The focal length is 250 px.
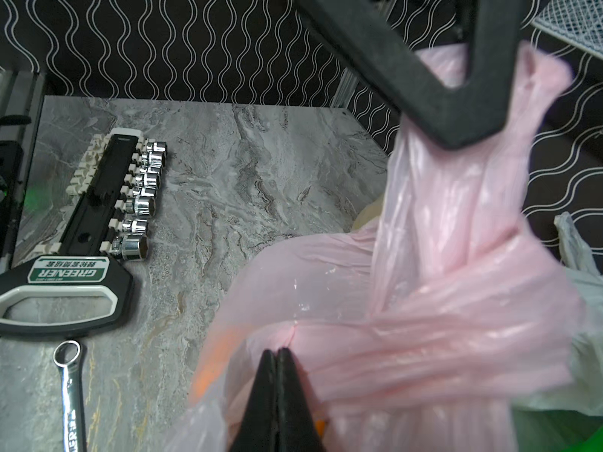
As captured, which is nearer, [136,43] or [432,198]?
[432,198]

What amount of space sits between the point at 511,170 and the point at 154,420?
31.3 cm

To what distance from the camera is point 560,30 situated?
0.328 m

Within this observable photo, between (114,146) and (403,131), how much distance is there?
0.450 meters

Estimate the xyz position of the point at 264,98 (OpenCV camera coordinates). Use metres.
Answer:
(-0.109, -0.336, 0.699)

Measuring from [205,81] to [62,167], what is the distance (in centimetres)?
37.1

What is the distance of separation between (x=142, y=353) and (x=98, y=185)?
0.227 metres

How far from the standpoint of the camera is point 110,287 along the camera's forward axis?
259 mm

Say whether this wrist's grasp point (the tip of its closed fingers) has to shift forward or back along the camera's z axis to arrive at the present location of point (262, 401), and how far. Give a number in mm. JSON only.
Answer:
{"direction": "back", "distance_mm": 26}

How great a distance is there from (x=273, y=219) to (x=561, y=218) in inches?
18.20

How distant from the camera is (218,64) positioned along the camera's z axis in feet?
1.892

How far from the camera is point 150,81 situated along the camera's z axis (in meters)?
0.534

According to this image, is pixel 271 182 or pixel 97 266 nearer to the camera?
pixel 97 266

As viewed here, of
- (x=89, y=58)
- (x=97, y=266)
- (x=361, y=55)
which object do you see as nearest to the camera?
(x=361, y=55)

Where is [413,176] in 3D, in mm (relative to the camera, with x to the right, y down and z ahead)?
(37, -16, 88)

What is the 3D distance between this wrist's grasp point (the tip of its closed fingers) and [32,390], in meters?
0.277

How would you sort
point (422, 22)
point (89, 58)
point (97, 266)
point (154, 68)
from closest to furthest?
point (97, 266) → point (89, 58) → point (154, 68) → point (422, 22)

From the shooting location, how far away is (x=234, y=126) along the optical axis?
53.8 cm

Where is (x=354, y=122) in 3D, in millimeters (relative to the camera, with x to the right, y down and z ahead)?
(143, -272, 727)

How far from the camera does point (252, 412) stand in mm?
68

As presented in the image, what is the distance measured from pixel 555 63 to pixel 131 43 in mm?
642

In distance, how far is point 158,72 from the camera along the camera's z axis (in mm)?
527

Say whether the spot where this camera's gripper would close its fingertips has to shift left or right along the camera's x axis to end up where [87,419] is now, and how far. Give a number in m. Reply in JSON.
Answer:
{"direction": "left", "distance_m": 0.184}

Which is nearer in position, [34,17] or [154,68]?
[34,17]

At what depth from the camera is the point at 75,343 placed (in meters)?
0.232

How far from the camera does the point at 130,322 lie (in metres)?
0.265

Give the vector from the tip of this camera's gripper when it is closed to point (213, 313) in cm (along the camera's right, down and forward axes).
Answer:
(-10.0, 5.1, 20.8)
